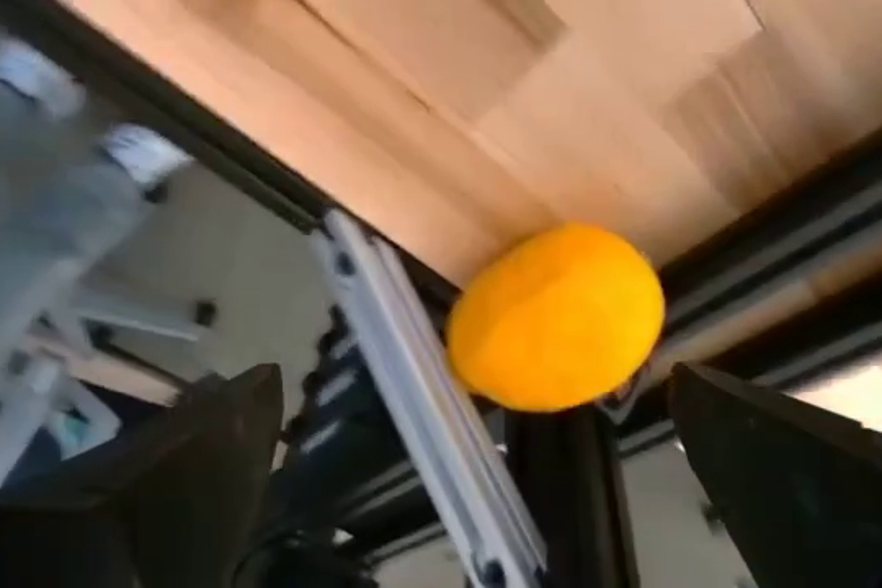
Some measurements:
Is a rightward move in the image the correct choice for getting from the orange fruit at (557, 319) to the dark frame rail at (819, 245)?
Yes

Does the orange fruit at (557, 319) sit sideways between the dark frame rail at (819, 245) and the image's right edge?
No

